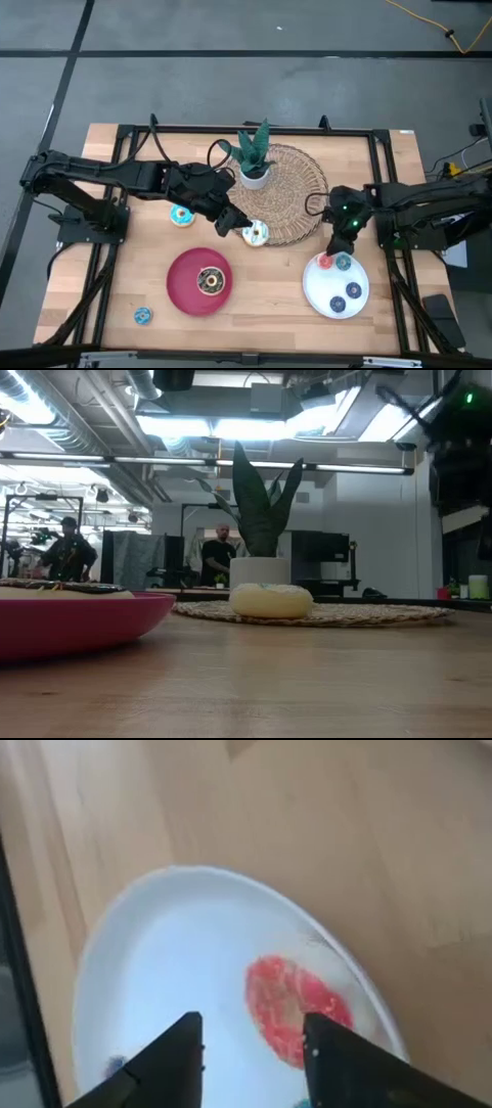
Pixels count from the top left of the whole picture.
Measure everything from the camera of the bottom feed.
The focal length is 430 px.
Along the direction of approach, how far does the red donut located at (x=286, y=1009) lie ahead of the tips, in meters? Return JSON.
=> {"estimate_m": 0.044}
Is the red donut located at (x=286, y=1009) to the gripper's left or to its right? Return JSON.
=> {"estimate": "right"}
